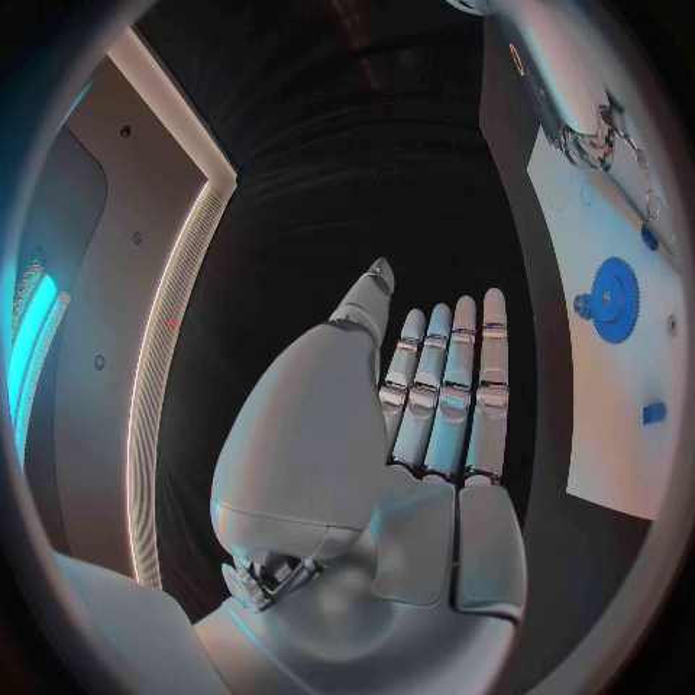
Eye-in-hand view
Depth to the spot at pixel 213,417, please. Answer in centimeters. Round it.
75 centimeters
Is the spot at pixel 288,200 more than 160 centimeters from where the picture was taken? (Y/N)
N
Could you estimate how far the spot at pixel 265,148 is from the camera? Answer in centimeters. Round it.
115 centimeters
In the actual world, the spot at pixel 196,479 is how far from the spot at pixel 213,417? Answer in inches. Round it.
11 inches
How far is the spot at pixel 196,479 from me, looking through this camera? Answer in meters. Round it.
0.69 meters
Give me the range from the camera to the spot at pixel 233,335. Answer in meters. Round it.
0.82 meters
